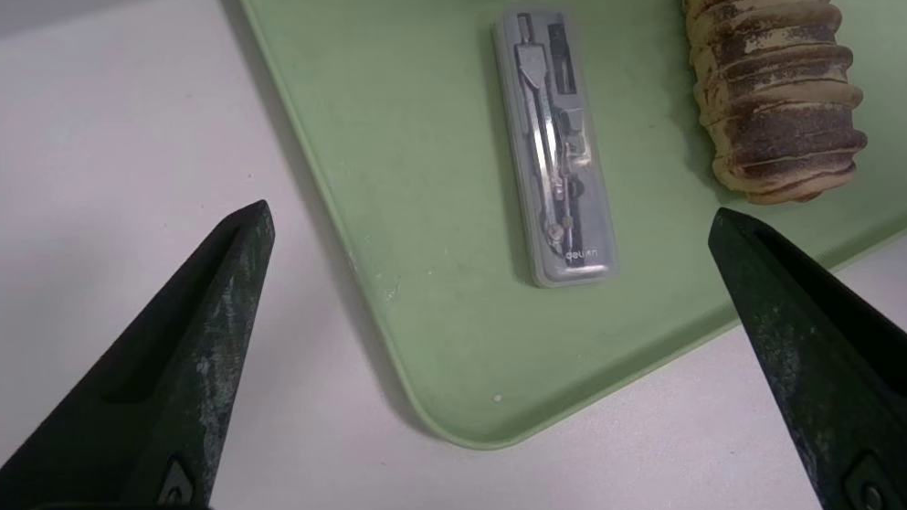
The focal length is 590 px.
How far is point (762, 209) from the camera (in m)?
0.28
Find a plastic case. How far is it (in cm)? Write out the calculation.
Location: (543, 90)
Edges: (529, 9), (578, 282)
Size in pixels = sqrt((578 - 529)^2 + (282 - 9)^2) = 277 px
Physical size: about 12.0 cm
Distance from the camera = focal length * physical size / size in pixels = 590 * 12.0 / 277 = 25.6 cm
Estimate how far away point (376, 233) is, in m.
0.24
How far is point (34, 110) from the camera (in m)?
0.22
